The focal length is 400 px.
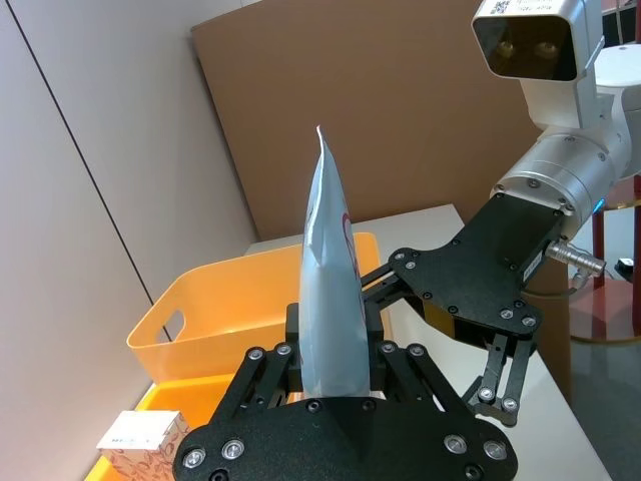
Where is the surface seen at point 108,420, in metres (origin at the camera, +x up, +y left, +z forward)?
(-0.218, 0.258, 0.477)

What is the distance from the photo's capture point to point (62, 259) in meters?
0.455

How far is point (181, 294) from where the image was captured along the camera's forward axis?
57.1 centimetres

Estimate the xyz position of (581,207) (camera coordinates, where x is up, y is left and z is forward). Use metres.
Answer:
(0.020, -0.157, 0.234)

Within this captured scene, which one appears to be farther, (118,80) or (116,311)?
(118,80)

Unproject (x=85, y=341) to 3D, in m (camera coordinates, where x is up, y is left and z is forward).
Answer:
(-0.118, 0.279, 0.465)

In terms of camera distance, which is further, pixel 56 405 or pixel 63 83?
pixel 63 83

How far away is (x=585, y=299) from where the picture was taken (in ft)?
4.985

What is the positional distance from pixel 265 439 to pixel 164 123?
2.322 ft

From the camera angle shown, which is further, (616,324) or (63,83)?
(616,324)

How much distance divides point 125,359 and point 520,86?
846mm

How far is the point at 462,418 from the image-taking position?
5.02 inches

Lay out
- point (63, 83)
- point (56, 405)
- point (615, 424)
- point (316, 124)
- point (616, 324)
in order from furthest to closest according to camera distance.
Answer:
point (616, 324)
point (615, 424)
point (316, 124)
point (63, 83)
point (56, 405)

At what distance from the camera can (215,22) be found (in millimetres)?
828

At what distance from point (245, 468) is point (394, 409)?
0.166 ft

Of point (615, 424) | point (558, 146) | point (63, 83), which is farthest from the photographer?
point (615, 424)

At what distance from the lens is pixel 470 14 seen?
742 mm

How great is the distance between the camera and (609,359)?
1.277m

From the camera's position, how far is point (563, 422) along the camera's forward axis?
0.353m

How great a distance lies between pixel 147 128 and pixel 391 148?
1.639ft

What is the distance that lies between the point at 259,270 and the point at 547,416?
0.395 m

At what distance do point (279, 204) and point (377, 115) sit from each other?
0.321 meters

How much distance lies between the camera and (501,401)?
6.85 inches
